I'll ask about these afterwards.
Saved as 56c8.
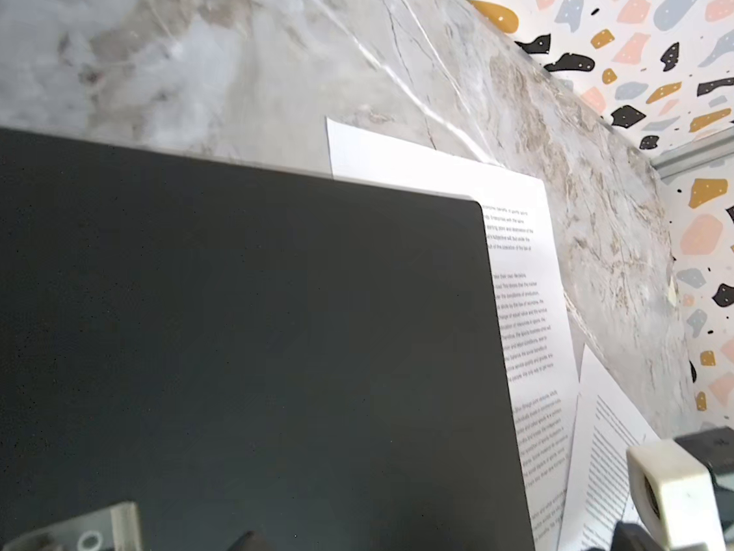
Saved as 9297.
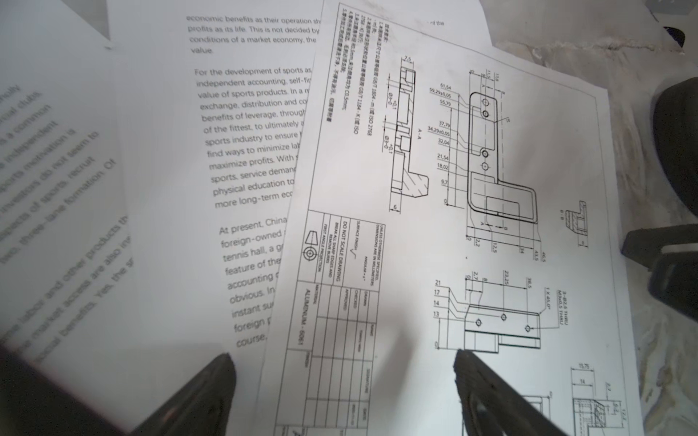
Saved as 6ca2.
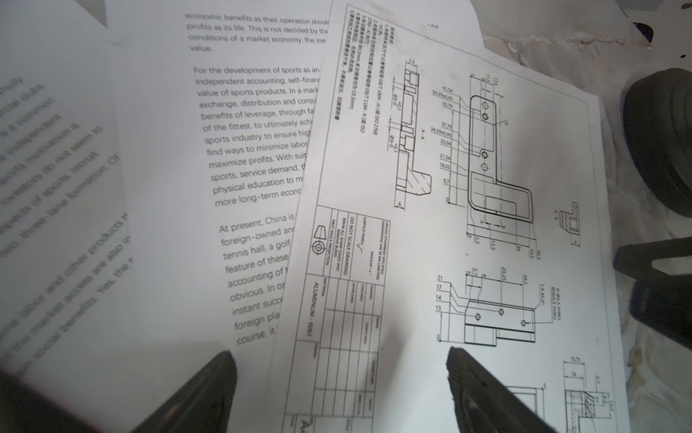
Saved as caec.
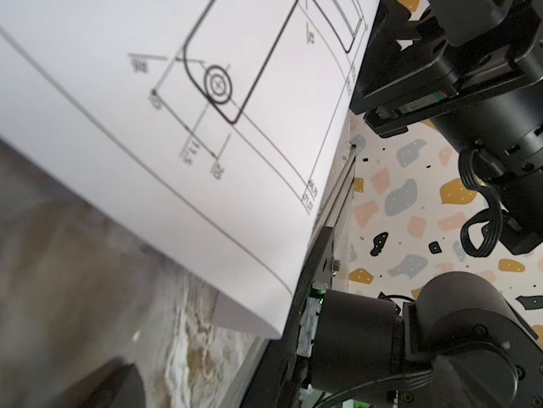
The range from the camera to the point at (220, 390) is 16 cm.
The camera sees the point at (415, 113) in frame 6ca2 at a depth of 14 cm.
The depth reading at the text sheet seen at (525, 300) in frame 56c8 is 30 cm.
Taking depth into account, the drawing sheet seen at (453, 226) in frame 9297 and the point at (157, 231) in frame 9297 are 14 cm apart.
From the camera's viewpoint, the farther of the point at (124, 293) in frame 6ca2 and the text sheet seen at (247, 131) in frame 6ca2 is the text sheet seen at (247, 131) in frame 6ca2.
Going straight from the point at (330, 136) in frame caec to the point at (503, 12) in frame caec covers 8 cm.
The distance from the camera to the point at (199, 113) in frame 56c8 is 18 cm.
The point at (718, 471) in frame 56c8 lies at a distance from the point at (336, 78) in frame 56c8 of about 23 cm.
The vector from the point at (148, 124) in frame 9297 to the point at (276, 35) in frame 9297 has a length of 7 cm.
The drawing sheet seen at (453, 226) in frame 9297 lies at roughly 13 cm from the camera.
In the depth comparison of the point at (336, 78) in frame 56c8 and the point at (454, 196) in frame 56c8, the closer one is the point at (336, 78) in frame 56c8.
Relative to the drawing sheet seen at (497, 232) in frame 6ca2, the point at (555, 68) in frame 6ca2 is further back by 4 cm.
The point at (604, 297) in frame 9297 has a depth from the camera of 15 cm.
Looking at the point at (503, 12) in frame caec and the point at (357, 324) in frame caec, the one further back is the point at (357, 324) in frame caec.
